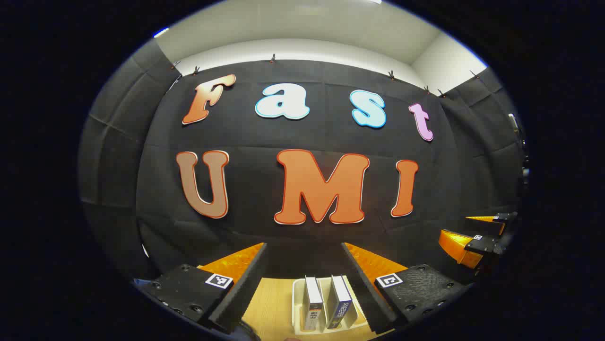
| the point at (264, 285) depth estimate | 54.5 cm. |
| the point at (328, 65) distance from the point at (277, 183) | 79.4 cm. |
| the point at (240, 128) camera range | 58.8 cm. |
| sensor-to-point at (310, 122) distance | 60.6 cm. |
| the point at (277, 183) camera distance | 58.3 cm. |
| the point at (328, 65) z-depth | 64.9 cm. |
| range to the point at (254, 197) | 57.6 cm. |
